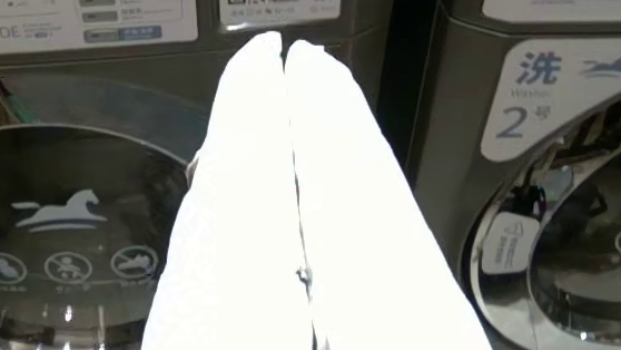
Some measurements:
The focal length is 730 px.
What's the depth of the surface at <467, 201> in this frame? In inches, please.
~32.3 in

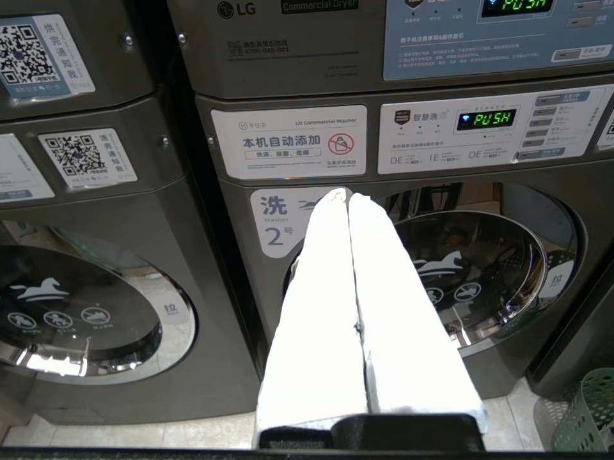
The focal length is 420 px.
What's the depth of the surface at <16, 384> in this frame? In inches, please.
~41.3 in

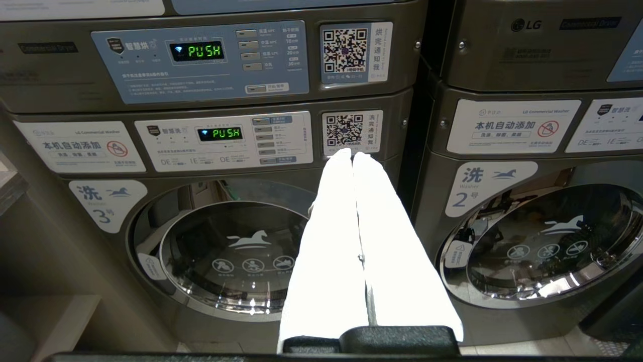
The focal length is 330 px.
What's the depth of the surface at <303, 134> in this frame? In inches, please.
~22.0 in

